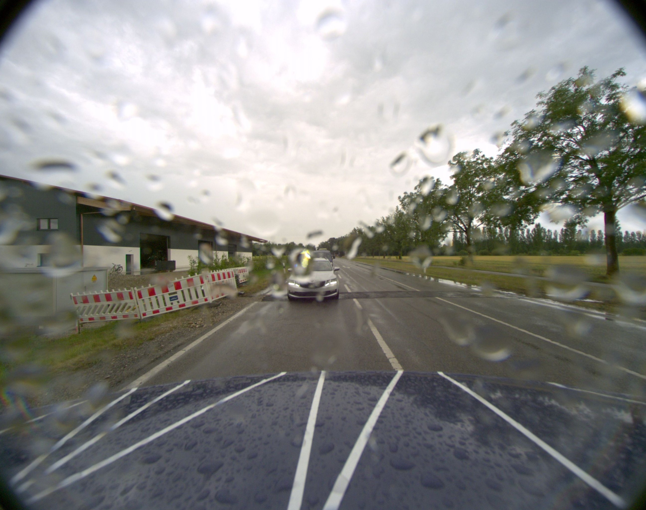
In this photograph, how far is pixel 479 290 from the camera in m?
10.5

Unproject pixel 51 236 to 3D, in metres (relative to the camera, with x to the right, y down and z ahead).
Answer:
(-26.20, -1.97, 21.83)

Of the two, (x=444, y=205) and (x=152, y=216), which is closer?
(x=444, y=205)

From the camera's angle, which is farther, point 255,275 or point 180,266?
point 180,266

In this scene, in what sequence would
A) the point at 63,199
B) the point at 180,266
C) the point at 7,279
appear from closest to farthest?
1. the point at 7,279
2. the point at 63,199
3. the point at 180,266

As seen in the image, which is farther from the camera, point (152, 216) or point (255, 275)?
point (152, 216)

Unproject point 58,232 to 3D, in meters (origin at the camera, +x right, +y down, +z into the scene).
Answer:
(-25.60, -2.37, 21.83)

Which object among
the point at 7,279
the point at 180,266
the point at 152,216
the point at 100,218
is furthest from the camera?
the point at 180,266

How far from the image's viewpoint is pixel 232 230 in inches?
1829

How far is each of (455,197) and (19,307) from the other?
98.7 feet

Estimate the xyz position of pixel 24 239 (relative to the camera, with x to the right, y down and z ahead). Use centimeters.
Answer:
(-2890, -173, 2182)

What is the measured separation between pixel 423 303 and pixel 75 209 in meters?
31.3

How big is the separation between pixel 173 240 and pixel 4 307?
104 feet

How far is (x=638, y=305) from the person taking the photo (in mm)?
7372

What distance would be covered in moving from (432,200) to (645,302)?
19.2 m

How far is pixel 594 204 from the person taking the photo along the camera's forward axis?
11.5m

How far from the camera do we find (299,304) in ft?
25.6

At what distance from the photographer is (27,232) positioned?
2180 centimetres

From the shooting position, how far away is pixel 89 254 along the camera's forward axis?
23.0 m

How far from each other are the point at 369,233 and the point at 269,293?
60.2m

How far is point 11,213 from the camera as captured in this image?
21.8 metres

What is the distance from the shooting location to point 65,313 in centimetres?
798

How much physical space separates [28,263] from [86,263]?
476cm
